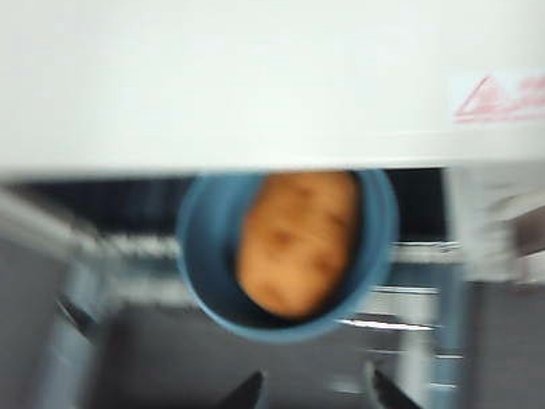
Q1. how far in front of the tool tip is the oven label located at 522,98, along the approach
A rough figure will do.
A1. 13 centimetres

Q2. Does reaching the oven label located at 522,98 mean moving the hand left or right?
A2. Right

